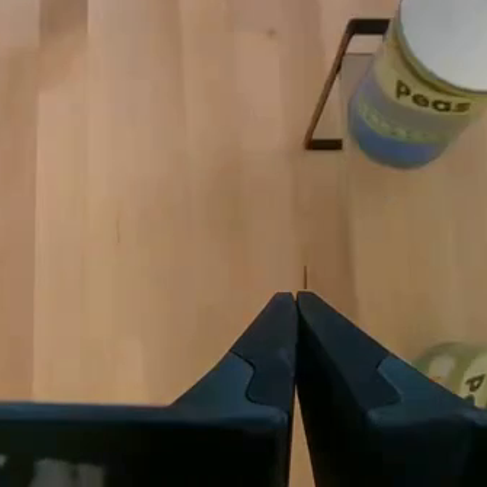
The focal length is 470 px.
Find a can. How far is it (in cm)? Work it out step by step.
Position in the image: (464, 50)
Opposite edges: (398, 8), (482, 108)
Size in pixels = sqrt((482 - 398)^2 + (108 - 8)^2) = 131 px
Physical size ≈ 5.9 cm
Distance from the camera = focal length * physical size / size in pixels = 470 * 5.9 / 131 = 21.2 cm
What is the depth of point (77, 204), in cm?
42.9
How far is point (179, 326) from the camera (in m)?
0.409
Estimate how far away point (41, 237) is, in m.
0.421
